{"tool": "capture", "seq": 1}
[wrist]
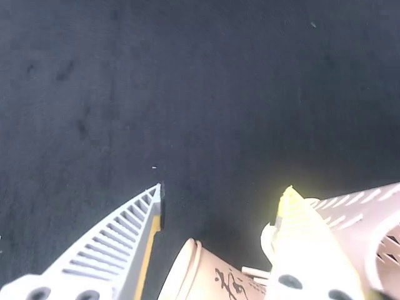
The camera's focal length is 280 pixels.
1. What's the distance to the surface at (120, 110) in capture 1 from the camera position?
Approx. 10.9 in
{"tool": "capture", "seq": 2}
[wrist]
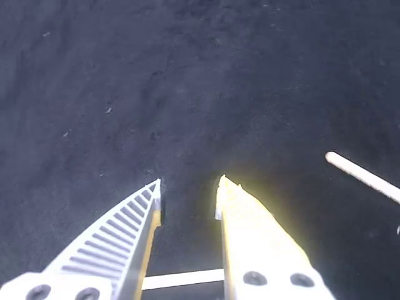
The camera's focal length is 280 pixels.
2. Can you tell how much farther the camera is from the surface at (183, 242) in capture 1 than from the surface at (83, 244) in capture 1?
Approx. 6.6 in
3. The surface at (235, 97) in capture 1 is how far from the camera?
Approx. 10.9 in
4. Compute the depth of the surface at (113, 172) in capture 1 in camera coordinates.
Approx. 10.5 in
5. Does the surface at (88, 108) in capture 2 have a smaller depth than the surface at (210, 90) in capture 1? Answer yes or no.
Yes
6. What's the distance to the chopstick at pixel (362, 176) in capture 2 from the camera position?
Approx. 6.4 in
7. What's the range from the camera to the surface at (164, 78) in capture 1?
Approx. 11.1 in
